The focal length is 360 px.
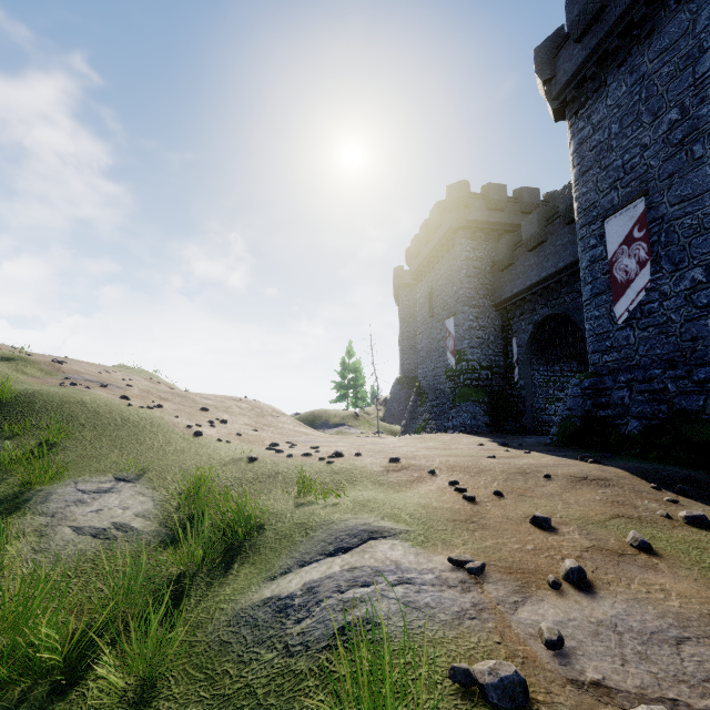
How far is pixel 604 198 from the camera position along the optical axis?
12.9 metres

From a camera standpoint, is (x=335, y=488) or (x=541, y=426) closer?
(x=335, y=488)

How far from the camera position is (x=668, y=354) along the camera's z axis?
10.4m

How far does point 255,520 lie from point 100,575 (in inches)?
84.1

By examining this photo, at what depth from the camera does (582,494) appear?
20.8ft

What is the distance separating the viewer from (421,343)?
32406 mm

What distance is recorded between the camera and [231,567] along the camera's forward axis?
5.04m

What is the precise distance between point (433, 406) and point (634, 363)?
56.1 feet

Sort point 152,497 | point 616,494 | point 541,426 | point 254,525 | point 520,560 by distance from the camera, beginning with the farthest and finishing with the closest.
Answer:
point 541,426 → point 152,497 → point 616,494 → point 254,525 → point 520,560

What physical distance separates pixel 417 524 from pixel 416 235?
30.4 metres

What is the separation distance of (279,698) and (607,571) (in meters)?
3.59

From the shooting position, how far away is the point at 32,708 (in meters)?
3.13

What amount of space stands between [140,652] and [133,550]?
84.9 inches

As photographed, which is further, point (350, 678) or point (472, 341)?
point (472, 341)

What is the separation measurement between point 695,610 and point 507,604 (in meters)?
1.73

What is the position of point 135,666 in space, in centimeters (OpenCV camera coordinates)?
(-217, 308, 351)

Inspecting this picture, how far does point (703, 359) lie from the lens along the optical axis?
950 cm

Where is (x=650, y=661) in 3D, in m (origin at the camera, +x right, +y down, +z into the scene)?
(2.28, 2.36, 2.74)

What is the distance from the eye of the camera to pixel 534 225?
1953cm

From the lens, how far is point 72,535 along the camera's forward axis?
5.54 m

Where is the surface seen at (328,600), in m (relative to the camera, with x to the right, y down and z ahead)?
(-0.26, 2.46, 3.56)

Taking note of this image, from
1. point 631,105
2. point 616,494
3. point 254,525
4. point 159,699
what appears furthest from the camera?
point 631,105

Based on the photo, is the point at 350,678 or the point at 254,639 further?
the point at 254,639
